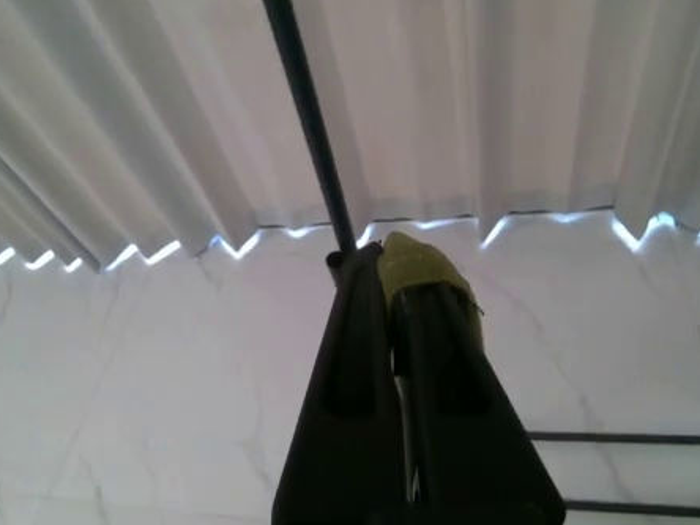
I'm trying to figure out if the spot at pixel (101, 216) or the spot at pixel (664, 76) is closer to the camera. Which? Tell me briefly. Pretty sure it's the spot at pixel (664, 76).
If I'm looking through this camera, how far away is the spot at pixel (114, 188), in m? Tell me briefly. Estimated at 1.53 metres.
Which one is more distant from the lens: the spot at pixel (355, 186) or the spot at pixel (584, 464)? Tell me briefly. The spot at pixel (355, 186) sits farther back.
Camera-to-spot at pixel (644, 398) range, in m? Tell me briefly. 1.15 metres, roughly.
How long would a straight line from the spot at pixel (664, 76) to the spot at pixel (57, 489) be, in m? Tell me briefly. It's about 1.74 metres.
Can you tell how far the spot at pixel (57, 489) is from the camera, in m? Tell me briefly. Maybe 1.29 metres.
